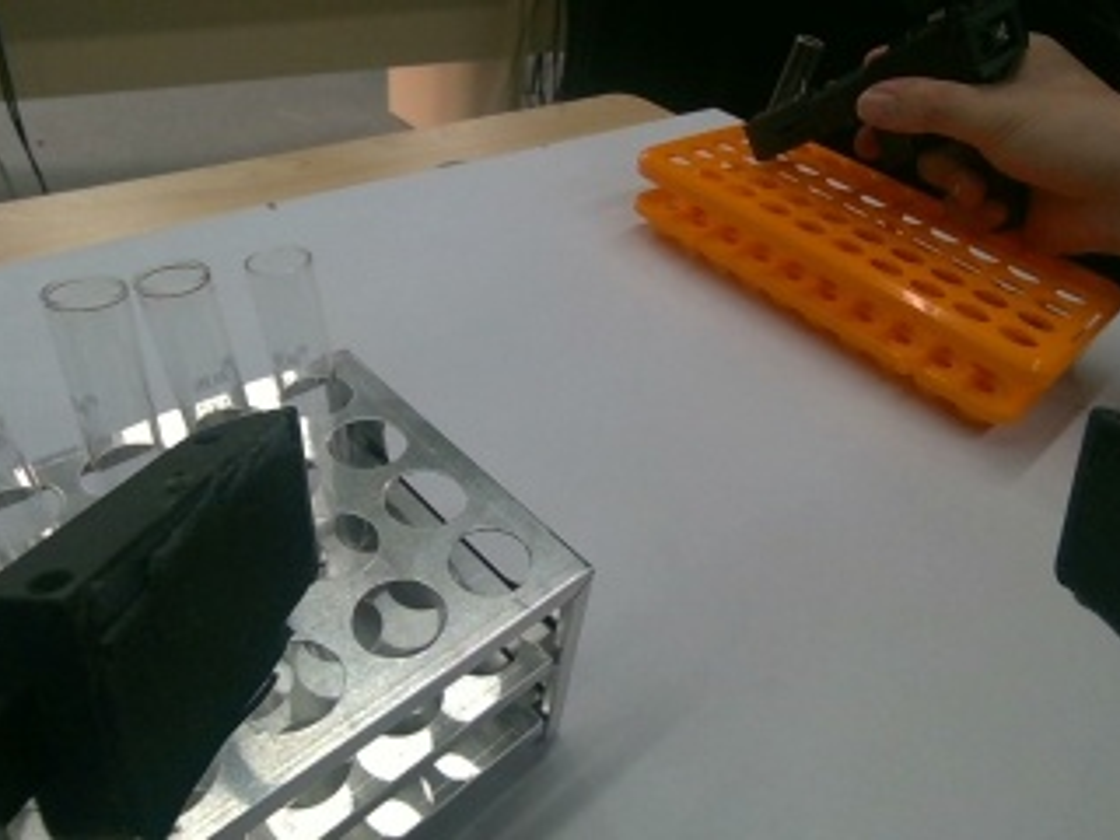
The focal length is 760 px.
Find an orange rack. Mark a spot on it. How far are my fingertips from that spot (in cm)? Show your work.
Where the fingertips would meet: pixel (672, 433), depth ≈ 11.2 cm
Orange rack: pixel (974, 313), depth ≈ 34.8 cm
Ahead = object depth - fingertip depth = 34.8 - 11.2 = 23.6 cm
Right of the fingertips ≈ 16.0 cm
Down from the fingertips ≈ -5.1 cm
Distance = √(ahead² + right² + down²) = √(23.6² + 16.0² + (-5.1)²) = 29.0 cm
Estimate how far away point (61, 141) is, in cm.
180.3
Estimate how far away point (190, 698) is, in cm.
6.7
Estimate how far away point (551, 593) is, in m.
0.165
